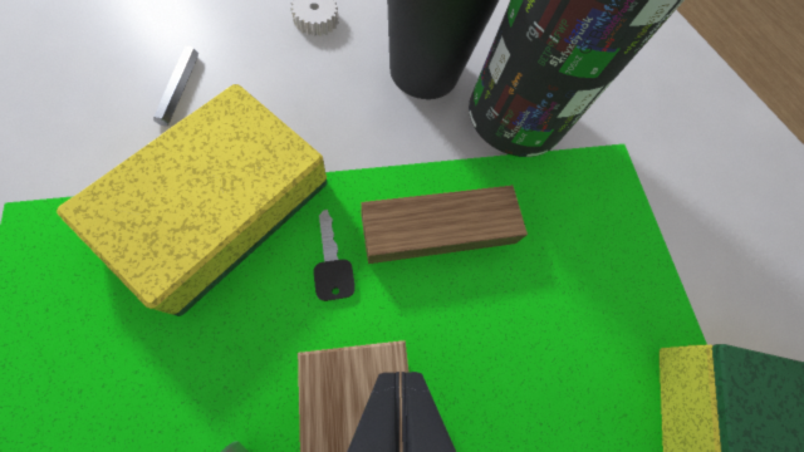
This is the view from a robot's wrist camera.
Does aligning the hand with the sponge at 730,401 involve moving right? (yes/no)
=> Yes.
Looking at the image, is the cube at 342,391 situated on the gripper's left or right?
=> Left.
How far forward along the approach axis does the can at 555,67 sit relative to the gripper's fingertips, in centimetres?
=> 10.1 centimetres.
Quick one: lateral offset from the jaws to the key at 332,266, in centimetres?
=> Left by 3.6 centimetres.
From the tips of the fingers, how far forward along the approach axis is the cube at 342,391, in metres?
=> 0.009 metres.
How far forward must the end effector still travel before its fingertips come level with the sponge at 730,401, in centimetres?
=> 1.6 centimetres.
